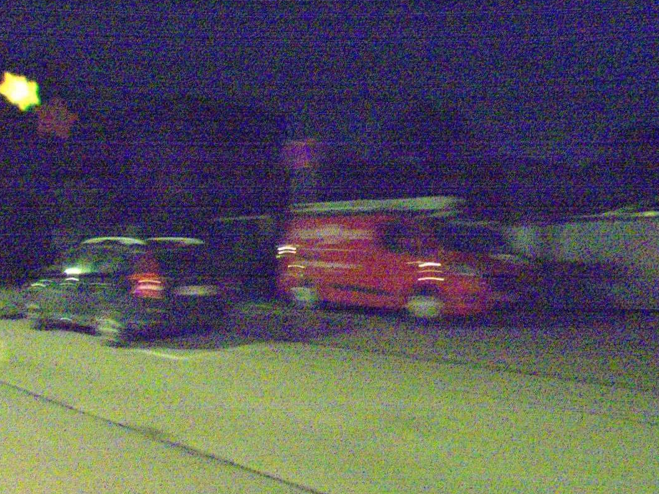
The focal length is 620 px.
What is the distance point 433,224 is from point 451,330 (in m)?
2.92

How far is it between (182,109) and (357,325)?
30.1 m

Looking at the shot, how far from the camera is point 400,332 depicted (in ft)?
32.1

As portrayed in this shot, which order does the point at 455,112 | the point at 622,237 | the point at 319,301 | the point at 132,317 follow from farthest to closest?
the point at 455,112, the point at 622,237, the point at 319,301, the point at 132,317

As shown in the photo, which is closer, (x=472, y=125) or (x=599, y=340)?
(x=599, y=340)

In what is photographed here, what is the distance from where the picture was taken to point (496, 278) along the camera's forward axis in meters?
10.5

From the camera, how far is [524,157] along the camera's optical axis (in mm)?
35129

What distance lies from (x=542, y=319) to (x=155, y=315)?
303 inches

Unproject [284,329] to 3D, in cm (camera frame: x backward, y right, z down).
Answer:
(-1021, -74, 132)

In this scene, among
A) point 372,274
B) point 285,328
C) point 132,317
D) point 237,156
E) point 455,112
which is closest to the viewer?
point 132,317

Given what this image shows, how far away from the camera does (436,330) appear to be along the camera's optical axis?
10177 millimetres

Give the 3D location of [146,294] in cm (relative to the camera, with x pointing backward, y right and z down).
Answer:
(-830, -246, 62)

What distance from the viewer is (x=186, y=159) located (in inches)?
1454

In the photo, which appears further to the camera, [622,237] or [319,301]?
[622,237]

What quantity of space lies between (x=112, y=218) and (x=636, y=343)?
47.1ft

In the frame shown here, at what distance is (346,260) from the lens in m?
11.9

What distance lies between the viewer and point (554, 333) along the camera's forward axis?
31.7 feet

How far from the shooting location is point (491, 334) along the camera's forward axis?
9.65 meters

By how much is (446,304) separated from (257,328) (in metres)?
3.17

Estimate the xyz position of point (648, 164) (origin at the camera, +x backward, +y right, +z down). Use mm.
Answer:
(-40044, 20379, -5138)

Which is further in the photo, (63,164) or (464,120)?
(464,120)

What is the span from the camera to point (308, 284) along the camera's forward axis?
497 inches

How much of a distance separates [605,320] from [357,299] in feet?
15.3
